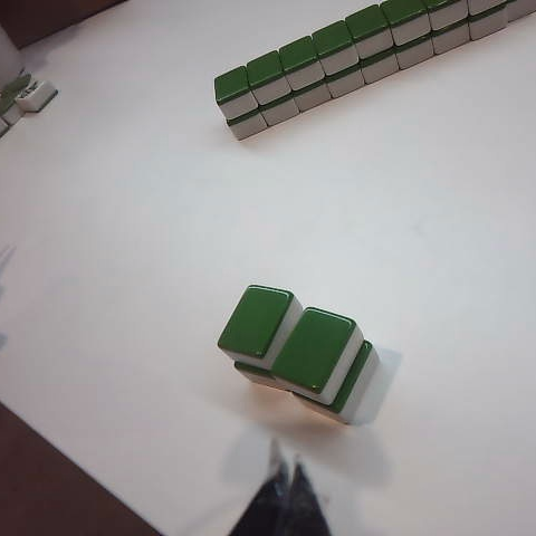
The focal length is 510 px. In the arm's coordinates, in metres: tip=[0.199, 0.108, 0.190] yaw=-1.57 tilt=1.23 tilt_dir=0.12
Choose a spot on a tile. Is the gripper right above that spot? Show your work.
Tile: pixel (313, 363)
Spot straight below the gripper: below the image
Error right in the image ≈ -0.050 m
Error up in the image ≈ 0.091 m
Image right, in the arm's axes = (cos(yaw), sin(yaw)) = (cos(-1.57), sin(-1.57)) = (0.001, -1.000)
Image up, in the arm's axes = (-sin(yaw), cos(yaw)) = (1.000, 0.001)
Move = error right · image right + error up · image up = -0.050 · (0.001, -1.000) + 0.091 · (1.000, 0.001) = (0.091, 0.050) m
New position = tip + move = (0.199, 0.108) + (0.091, 0.050) = (0.290, 0.158) m
Distance to move = √(0.091² + 0.050²) = 0.104 m
Lined up (within 0.02 m)? 0.104 ≥ 0.02, so no
